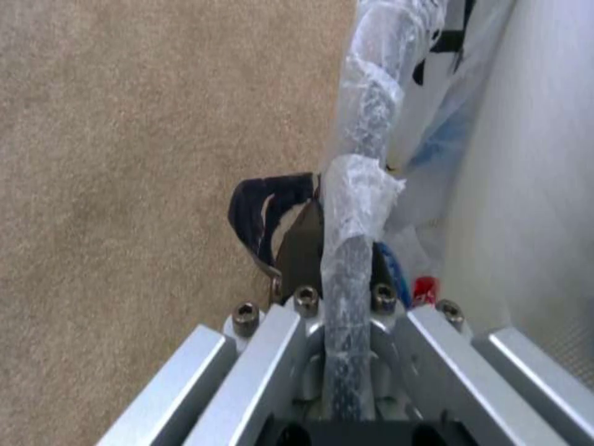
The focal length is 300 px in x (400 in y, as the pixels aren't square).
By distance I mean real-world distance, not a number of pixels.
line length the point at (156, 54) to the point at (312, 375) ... 16.5 in
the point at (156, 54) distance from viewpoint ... 16.0 in
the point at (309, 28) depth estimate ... 19.4 in
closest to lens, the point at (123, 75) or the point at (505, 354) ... The point at (505, 354)
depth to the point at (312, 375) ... 3.9 in
